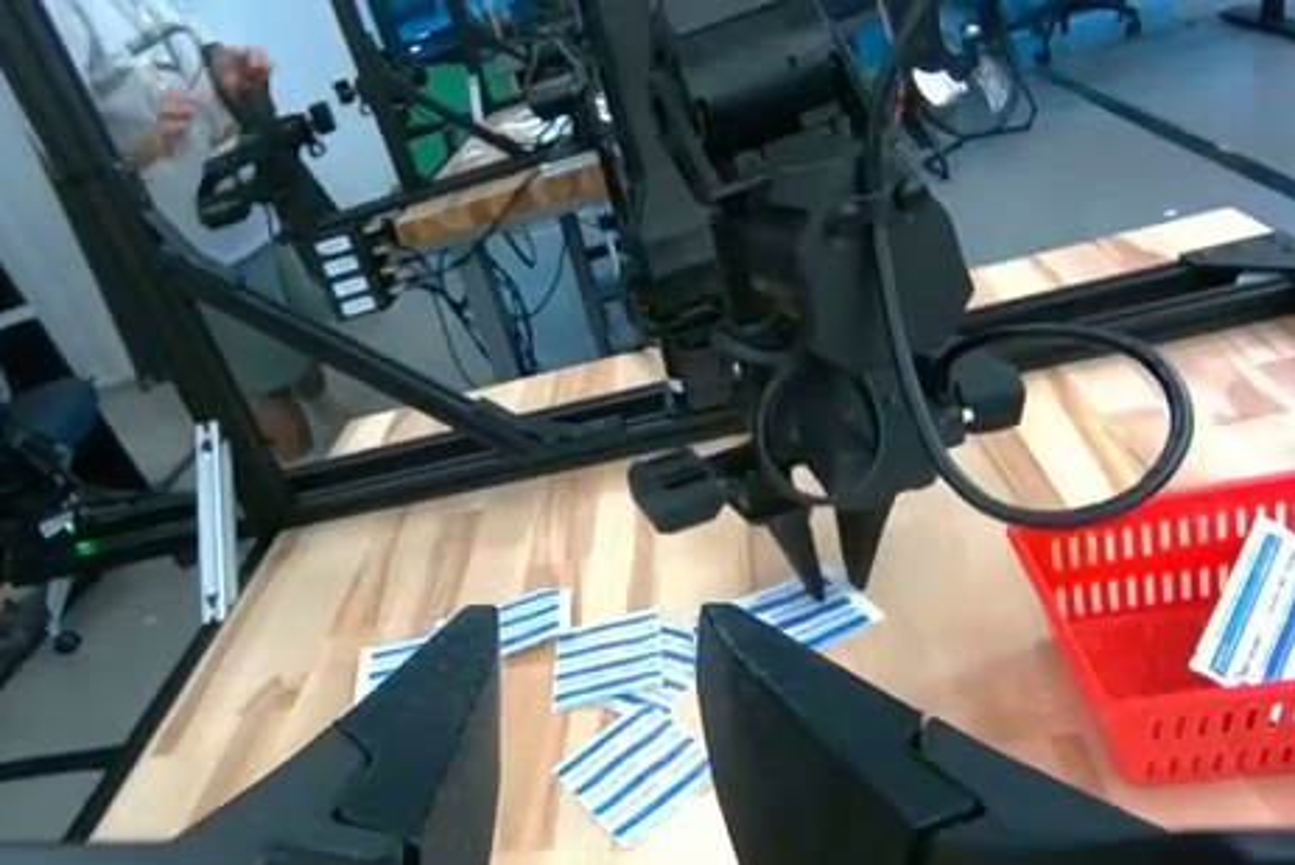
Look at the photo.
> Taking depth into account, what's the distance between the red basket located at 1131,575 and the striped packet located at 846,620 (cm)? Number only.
12.5
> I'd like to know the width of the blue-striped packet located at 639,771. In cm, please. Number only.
5.8
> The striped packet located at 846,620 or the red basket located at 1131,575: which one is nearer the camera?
red basket
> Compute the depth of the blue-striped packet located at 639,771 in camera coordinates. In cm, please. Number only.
42.1
